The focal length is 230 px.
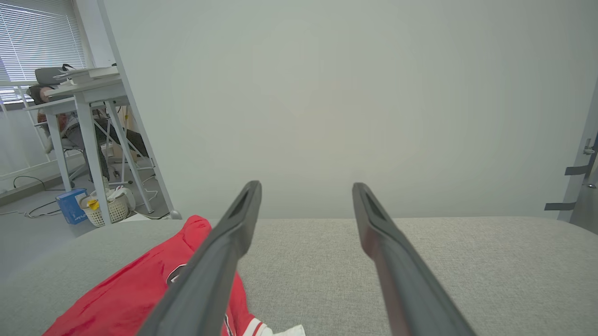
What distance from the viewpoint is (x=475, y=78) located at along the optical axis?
458mm

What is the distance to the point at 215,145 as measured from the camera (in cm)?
66.8

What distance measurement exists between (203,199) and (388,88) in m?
0.633

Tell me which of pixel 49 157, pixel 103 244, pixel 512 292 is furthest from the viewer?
pixel 49 157

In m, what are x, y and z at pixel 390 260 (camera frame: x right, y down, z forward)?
(0.028, 0.029, 0.070)

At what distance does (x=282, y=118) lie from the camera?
0.584 m

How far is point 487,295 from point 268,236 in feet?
0.998

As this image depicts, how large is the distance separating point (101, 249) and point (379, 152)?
619 millimetres

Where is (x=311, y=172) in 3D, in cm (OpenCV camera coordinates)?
(3.6, 1.5, 61.9)

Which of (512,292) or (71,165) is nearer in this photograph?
(512,292)

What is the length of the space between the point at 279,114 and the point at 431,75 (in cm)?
34.8

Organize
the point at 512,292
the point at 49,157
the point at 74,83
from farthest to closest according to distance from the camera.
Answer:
the point at 49,157
the point at 74,83
the point at 512,292

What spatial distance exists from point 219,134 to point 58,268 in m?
0.431

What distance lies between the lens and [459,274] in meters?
0.282

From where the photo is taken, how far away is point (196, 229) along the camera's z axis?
40.8cm

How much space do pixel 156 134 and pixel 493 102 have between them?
88.3cm

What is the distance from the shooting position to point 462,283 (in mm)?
269

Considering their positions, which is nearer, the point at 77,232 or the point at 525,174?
the point at 525,174

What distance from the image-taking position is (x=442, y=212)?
574 mm

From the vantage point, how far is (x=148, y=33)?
1.939ft

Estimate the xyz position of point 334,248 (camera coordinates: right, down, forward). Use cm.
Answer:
(5.4, 12.5, 34.9)

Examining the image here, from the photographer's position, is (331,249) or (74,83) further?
(74,83)

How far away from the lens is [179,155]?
71.8 cm
